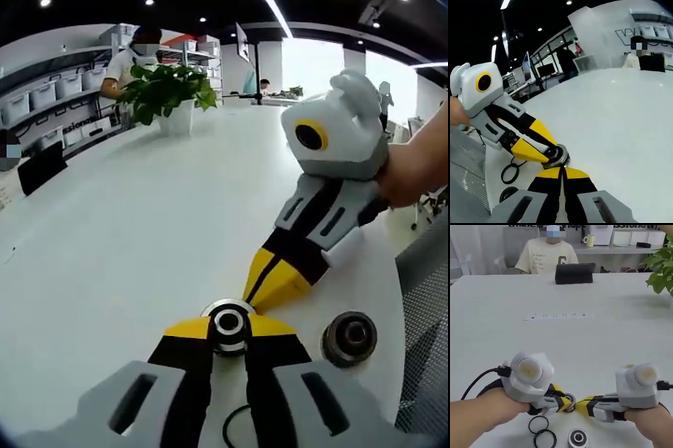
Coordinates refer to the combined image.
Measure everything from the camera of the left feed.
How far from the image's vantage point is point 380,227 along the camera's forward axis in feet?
0.670

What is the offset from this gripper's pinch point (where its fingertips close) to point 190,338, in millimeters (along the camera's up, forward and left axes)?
(5, -29, 29)

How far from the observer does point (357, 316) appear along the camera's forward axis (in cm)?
10.8

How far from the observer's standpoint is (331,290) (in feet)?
0.491

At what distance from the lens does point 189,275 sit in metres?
0.179

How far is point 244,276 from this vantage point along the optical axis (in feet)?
0.570

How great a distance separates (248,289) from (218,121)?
872mm

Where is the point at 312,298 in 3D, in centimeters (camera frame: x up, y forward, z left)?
(-6.4, 14.8, -7.5)

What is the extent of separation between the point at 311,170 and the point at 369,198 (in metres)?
0.063

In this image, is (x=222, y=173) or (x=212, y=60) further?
(x=212, y=60)

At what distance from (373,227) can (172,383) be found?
27.2 cm

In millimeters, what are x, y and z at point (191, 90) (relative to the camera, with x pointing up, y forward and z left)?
(451, 556, 118)

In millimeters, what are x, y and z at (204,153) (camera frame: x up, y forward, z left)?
(168, 450, 47)

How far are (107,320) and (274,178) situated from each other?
0.310 metres

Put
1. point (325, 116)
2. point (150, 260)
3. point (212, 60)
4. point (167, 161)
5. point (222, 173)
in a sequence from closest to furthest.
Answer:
point (325, 116), point (150, 260), point (222, 173), point (167, 161), point (212, 60)

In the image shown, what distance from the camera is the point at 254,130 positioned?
62.9 centimetres

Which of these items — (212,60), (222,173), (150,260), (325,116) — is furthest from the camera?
(212,60)

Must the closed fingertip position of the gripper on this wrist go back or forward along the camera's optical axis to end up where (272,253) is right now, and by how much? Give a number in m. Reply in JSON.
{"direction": "forward", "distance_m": 0.035}

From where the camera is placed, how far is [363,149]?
0.326 feet

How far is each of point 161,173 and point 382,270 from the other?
39.5cm

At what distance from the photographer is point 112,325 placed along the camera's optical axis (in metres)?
0.138

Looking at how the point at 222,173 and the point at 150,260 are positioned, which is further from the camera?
the point at 222,173

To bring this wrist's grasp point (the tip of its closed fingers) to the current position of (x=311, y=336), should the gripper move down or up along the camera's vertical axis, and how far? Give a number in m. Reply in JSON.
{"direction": "down", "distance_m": 0.025}

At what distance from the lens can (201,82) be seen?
0.560 metres

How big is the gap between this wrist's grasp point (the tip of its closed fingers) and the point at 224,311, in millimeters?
15

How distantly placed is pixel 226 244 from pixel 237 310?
90 mm

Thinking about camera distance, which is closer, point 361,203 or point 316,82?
point 361,203
